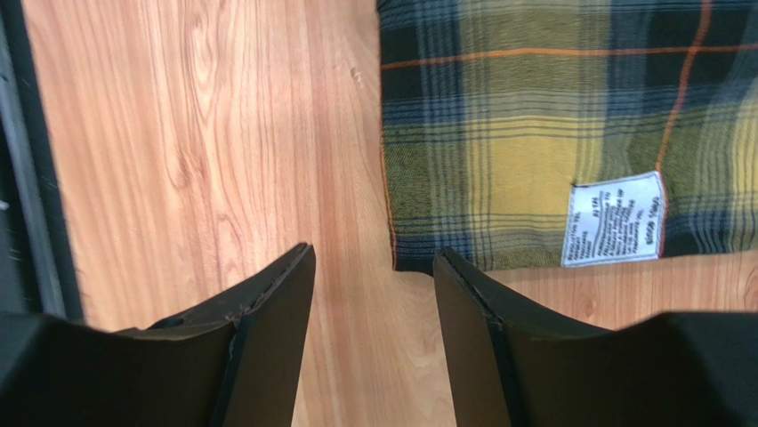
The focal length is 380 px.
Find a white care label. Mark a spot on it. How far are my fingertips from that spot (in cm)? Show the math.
Where the fingertips would meet: at (372, 256), depth ~ 14.9 cm
White care label: at (614, 220), depth ~ 17.4 cm
Ahead = object depth - fingertip depth = 17.4 - 14.9 = 2.5 cm
Right of the fingertips ~ 11.1 cm
Down from the fingertips ~ -1.3 cm
Straight-line distance = sqrt(ahead**2 + right**2 + down**2) = sqrt(2.5**2 + 11.1**2 + (-1.3)**2) = 11.5 cm
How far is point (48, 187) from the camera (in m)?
0.181
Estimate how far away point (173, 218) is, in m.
0.186
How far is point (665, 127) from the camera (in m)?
0.167
